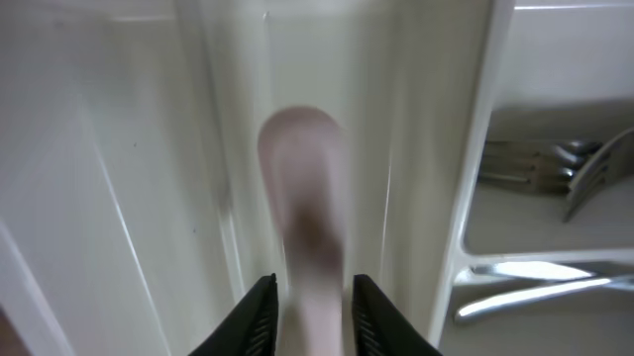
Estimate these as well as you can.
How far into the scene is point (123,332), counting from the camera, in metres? about 0.193 metres
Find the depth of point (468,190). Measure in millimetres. about 109 millimetres
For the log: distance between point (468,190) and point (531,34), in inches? about 3.0 inches
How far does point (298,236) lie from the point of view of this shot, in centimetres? about 16.8 centimetres
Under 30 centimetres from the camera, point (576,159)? yep
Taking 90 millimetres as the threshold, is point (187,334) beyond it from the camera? yep
